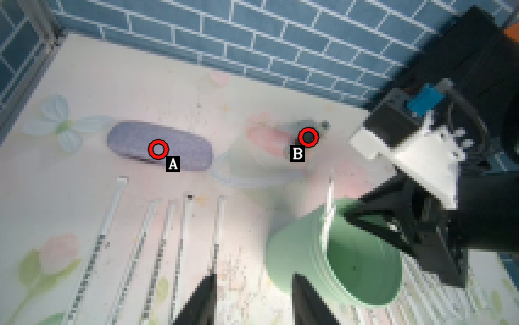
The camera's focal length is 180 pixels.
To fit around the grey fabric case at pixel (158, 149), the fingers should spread 2.5 inches.
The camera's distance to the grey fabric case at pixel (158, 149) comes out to 11.6 inches.
